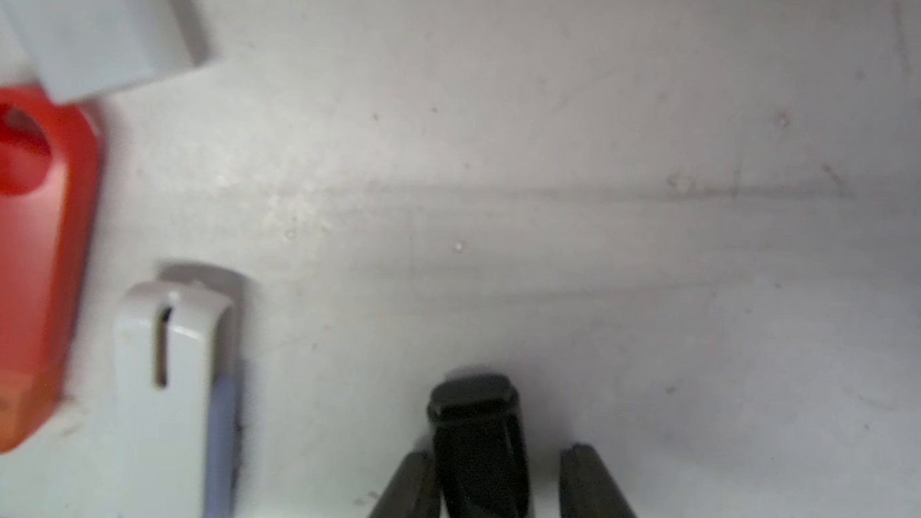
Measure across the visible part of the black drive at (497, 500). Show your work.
Real size ~ 1.6 cm
Edges: (446, 508), (531, 496)
Size in pixels = sqrt((531 - 446)**2 + (508 - 496)**2) = 86 px
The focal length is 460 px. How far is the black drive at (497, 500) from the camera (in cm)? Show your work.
Depth = focal length * real size / size in pixels = 460 * 1.6 / 86 = 8.6 cm
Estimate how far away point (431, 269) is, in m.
0.084
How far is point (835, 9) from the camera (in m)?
0.074
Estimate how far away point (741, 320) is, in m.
0.091
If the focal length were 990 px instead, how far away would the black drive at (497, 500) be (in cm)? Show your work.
Depth = focal length * real size / size in pixels = 990 * 1.6 / 86 = 18.4 cm
